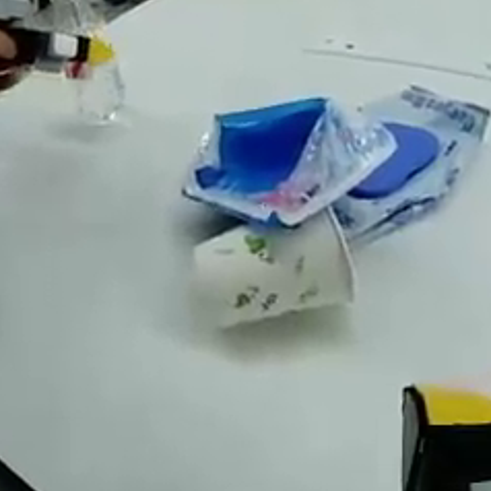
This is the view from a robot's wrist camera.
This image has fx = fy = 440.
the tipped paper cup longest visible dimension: 8.7 centimeters.
